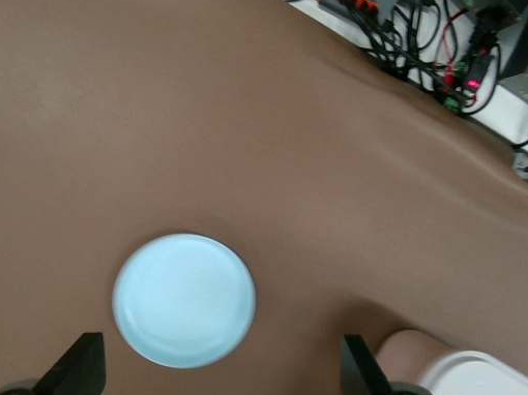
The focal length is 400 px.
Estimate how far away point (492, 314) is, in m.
0.65
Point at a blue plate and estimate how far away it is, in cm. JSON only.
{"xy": [183, 300], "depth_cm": 55.7}
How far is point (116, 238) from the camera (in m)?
0.54
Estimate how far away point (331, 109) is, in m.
0.57
